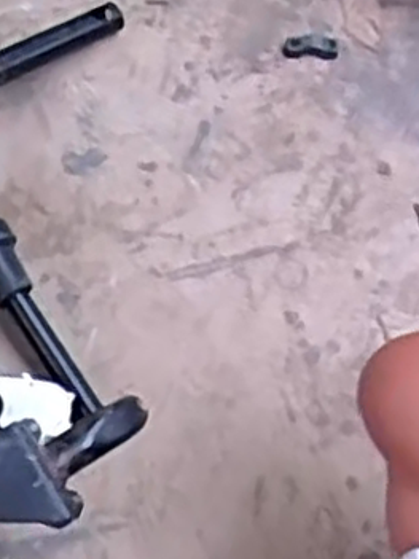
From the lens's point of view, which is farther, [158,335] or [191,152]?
[191,152]

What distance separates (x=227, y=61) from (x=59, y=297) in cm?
29.1

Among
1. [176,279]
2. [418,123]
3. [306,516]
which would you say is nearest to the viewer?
[306,516]

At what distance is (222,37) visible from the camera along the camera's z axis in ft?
3.251

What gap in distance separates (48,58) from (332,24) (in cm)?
27.7

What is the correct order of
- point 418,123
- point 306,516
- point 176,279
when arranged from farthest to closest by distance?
point 418,123 → point 176,279 → point 306,516

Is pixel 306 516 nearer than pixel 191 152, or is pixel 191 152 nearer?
pixel 306 516

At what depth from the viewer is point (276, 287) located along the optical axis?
2.867ft

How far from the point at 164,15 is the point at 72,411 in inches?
16.77

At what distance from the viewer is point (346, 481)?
2.630ft

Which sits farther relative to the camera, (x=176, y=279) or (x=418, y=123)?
(x=418, y=123)

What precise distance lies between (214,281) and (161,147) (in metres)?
0.144

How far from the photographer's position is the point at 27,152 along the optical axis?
3.010 ft

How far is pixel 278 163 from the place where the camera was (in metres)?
0.931

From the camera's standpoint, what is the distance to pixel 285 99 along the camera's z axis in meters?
0.965

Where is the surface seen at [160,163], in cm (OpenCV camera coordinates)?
(-4.4, -10.4, 92.7)

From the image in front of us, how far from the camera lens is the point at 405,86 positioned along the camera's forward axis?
3.213 feet

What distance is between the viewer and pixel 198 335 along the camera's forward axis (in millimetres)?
848

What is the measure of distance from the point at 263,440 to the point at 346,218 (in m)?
0.215

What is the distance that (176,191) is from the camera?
2.999ft

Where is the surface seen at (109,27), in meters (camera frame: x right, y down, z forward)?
(-0.096, -0.240, 0.976)

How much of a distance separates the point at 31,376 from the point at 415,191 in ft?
1.241

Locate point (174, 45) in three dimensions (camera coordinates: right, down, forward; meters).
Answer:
(-0.034, -0.225, 0.989)
